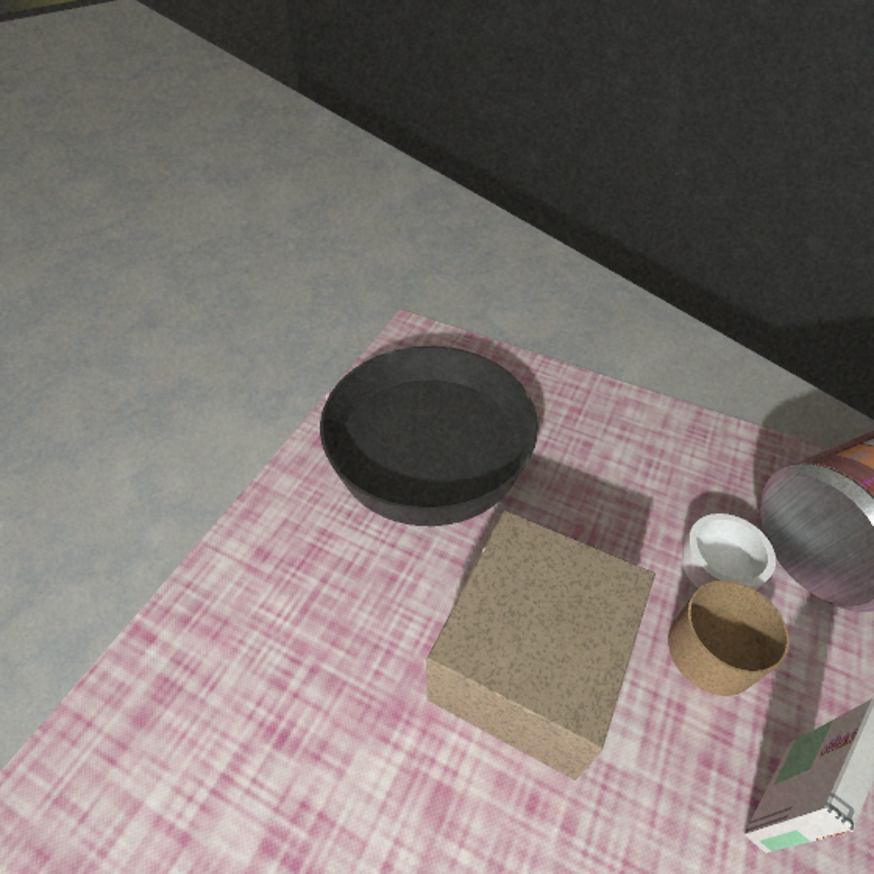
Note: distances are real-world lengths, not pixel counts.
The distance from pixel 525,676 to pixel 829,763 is 9.6cm.
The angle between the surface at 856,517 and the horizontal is 89 deg.
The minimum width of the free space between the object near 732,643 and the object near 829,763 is 2.2cm.
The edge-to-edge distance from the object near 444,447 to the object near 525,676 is 2.2cm.
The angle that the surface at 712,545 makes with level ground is 1 deg.
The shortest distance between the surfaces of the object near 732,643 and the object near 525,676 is 1.8cm.
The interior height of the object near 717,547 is 1.3cm.
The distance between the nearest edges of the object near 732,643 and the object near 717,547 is 0.5cm.
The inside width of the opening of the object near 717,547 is 3.1cm.
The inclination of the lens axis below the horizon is 50 deg.
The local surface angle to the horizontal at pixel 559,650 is 0 deg.
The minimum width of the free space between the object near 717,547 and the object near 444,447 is 8.0cm.
